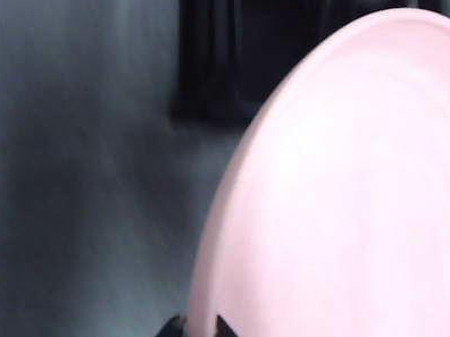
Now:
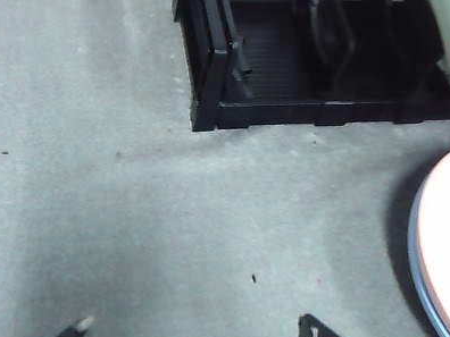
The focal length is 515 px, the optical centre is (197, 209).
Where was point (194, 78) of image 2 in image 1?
[183, 66]
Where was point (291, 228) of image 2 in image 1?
hidden
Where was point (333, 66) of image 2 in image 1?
hidden
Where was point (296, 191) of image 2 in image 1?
hidden
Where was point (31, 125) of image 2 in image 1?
out of view
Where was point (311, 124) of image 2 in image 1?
hidden
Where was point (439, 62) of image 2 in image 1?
hidden
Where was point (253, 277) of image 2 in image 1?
hidden
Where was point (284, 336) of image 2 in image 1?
out of view
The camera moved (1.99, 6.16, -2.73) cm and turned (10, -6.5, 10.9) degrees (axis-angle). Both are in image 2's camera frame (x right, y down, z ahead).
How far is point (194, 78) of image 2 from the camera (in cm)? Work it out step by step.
In image 1: (183, 66)
Lens distortion: small
Corrected for the turn = (183, 66) rotated by (-10, 6.5, -10.9) degrees = (223, 158)
Parallax in y = 158 - 78 = 80 px
Pixels from centre = 158 - 209 = -51 px
Depth = (focal length · move down - pixels from centre · move ahead) / parallax = (515 · 6.16 - (-51) · (-2.73)) / 80 = (3172.4 - 139.23) / 80 = 3033.17 / 80 = 37.9 cm
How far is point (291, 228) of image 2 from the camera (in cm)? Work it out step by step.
In image 1: hidden, so can't triangulate
Estimated depth ≈ 34.9 cm
